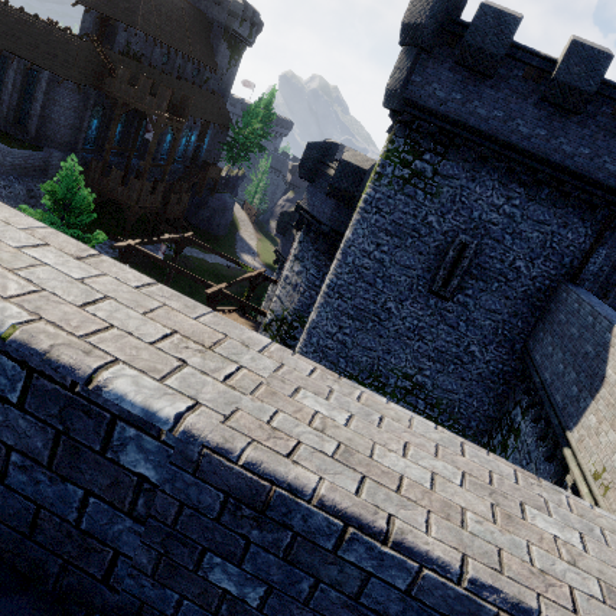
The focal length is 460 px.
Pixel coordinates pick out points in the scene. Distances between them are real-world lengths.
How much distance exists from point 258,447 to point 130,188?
43.5m

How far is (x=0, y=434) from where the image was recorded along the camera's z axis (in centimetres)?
204

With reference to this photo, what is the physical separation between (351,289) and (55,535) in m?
16.0

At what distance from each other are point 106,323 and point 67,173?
25929 millimetres

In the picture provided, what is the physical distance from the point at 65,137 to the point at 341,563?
153ft

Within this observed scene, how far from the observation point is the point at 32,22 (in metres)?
39.7

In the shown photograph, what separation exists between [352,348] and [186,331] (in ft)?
53.2

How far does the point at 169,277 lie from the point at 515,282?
26.0 metres

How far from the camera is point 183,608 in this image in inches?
77.4

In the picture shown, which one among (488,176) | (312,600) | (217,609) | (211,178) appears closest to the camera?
(312,600)

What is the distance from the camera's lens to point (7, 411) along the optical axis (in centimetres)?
200

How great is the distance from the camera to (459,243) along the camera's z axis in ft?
52.1

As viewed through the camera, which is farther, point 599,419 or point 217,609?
point 599,419

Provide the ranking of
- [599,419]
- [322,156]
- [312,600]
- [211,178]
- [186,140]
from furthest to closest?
[211,178]
[186,140]
[322,156]
[599,419]
[312,600]

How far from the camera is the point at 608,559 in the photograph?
1935 millimetres

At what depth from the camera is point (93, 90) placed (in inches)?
1577

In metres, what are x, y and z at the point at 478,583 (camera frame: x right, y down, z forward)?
(0.59, 0.94, 1.58)

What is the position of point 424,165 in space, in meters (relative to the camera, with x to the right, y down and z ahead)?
(4.21, -5.12, 15.82)

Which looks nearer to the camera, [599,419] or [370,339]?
[599,419]

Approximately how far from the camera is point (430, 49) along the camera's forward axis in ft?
47.1

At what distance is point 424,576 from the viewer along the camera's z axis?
62.9 inches

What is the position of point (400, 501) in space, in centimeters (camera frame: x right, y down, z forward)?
(37, 74, 180)
